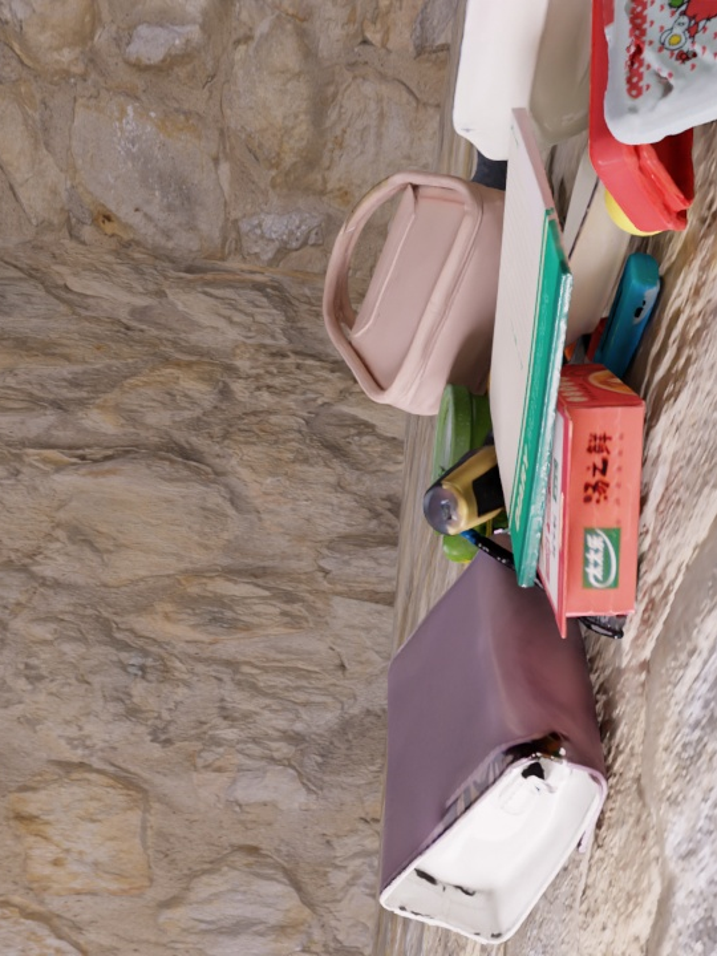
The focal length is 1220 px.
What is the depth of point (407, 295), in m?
0.990
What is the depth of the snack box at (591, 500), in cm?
63.9
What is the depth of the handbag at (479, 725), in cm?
72.1
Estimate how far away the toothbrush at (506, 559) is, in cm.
71.1
